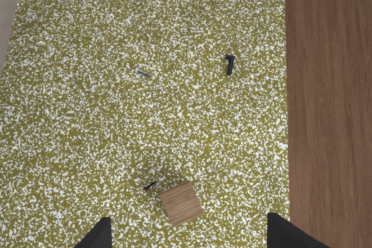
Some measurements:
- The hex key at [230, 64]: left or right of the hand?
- right
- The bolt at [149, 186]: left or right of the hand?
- left
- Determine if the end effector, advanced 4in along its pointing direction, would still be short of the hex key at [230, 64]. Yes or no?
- yes
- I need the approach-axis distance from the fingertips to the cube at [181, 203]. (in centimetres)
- 15.8cm
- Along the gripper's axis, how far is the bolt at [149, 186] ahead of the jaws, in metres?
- 0.206m
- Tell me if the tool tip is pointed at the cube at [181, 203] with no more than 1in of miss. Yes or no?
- no
